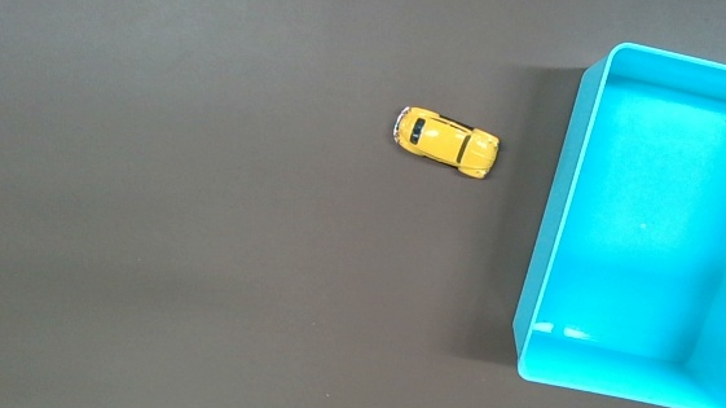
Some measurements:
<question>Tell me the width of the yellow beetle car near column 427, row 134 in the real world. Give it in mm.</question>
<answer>42mm</answer>
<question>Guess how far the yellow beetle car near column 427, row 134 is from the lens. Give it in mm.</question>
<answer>507mm</answer>
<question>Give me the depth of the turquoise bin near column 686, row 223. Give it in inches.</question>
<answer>21.7in</answer>
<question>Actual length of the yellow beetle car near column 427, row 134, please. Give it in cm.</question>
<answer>10.7cm</answer>
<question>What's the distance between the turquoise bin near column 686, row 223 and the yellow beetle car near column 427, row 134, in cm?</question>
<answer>30.3cm</answer>
